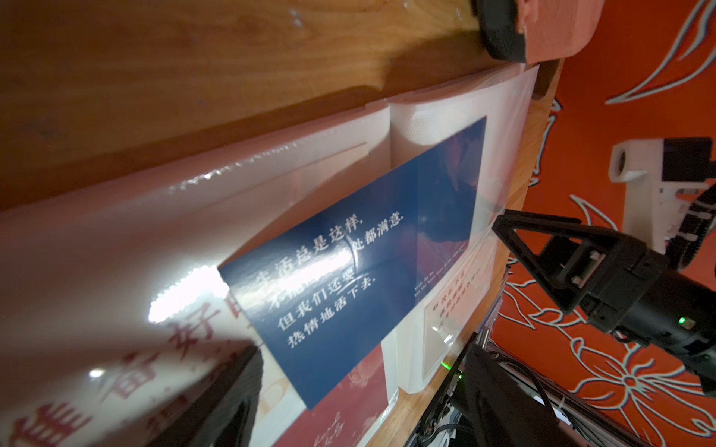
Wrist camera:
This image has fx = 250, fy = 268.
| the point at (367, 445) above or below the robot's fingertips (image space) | Below |
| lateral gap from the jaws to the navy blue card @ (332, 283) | Left 1.3 cm |
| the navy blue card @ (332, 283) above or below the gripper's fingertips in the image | Above |
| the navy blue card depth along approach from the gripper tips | 2.1 cm |
